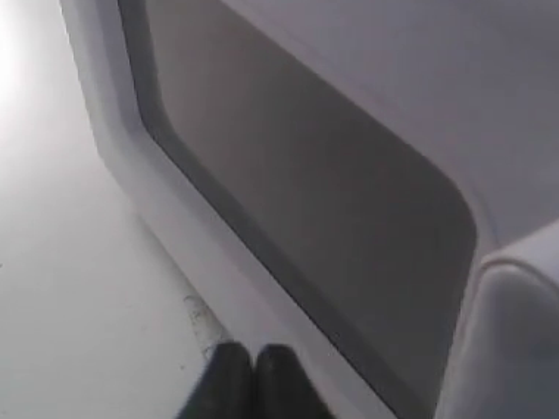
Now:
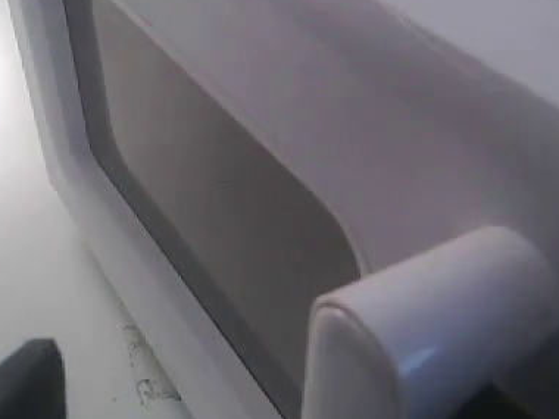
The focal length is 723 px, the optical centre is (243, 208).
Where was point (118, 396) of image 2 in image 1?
[186, 365]
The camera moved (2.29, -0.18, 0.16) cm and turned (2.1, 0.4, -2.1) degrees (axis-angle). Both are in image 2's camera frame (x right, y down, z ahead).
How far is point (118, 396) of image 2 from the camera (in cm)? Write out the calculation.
Match in image 1: (186, 365)
Lens distortion: small
Without the rotation = (186, 365) rotated by (-2.1, -0.4, 2.1) degrees = (174, 391)
Shift in x = 174 - 118 = 56 px
Pixels from centre = 174 - 243 = -69 px
Depth = (focal length * move right - pixels from centre * move ahead) / shift = (723 * 2.29 - (-69) * 0.16) / 56 = (1655.67 - (-11.04)) / 56 = 1666.71 / 56 = 29.8 cm
